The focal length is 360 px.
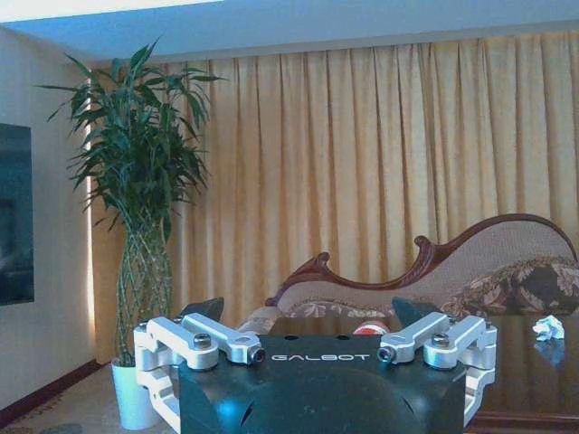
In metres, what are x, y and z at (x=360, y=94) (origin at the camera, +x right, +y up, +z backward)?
(0.500, 0.924, -2.577)

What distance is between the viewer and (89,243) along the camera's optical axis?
2710 mm

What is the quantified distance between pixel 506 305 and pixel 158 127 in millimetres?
2073

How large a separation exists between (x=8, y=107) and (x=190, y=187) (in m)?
1.163

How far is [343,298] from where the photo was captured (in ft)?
6.340

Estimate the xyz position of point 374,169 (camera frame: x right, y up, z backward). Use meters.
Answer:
(0.590, 0.373, -2.543)

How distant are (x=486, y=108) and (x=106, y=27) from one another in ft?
8.328

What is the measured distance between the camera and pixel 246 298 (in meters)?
2.635

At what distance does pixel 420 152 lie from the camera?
8.140 ft

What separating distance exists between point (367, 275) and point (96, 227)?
81.70 inches

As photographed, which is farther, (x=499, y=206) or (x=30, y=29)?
(x=499, y=206)

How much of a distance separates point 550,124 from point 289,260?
6.769 feet

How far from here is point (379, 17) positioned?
2.120 meters

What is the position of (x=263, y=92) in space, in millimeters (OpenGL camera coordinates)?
(-207, 963, -2649)

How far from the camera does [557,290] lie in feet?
5.321

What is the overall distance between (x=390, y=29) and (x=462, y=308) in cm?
175.6

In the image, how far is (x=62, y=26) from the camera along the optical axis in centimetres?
207.5

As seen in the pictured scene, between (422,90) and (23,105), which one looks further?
(422,90)

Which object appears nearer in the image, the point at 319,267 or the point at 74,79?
the point at 319,267

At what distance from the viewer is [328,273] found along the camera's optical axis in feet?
6.683

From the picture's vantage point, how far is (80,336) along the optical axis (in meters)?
2.585
